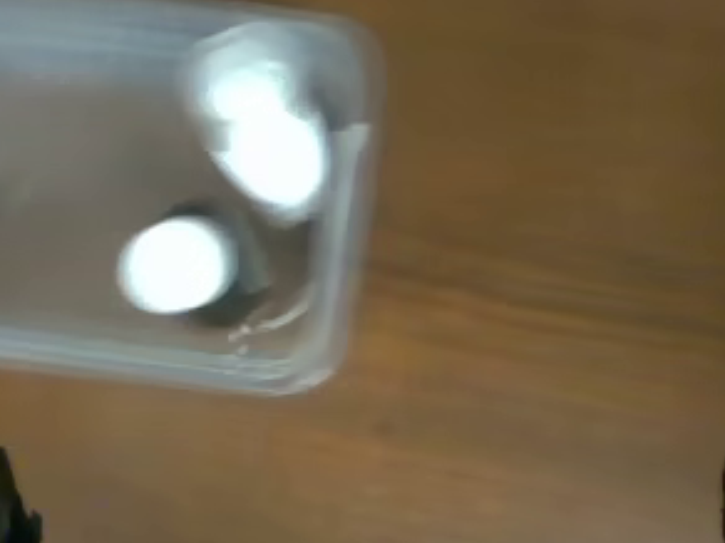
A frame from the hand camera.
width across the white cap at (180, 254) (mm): 38
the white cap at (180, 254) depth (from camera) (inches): 10.6
